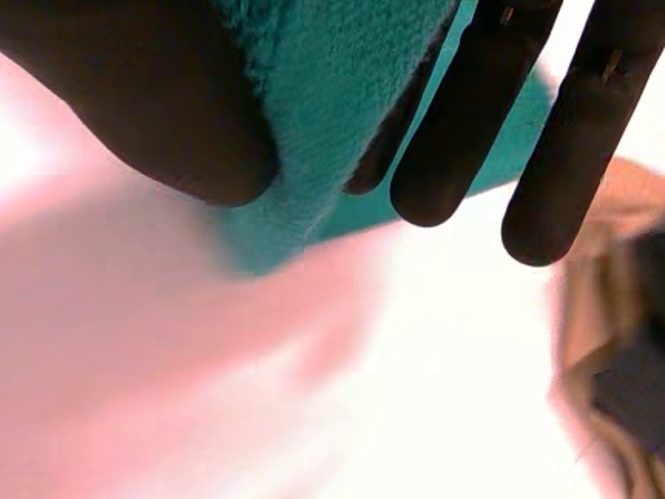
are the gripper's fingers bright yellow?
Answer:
no, the gripper's fingers are dark, almost black.
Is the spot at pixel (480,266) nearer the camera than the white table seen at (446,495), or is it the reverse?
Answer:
The white table seen at (446,495).
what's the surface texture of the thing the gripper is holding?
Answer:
fuzzy, like terry cloth
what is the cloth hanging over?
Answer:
the cloth is hanging over a pale white and pinkish surface.
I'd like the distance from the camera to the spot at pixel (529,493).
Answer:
26.3 cm.
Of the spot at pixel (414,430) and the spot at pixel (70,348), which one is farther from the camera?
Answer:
The spot at pixel (414,430).
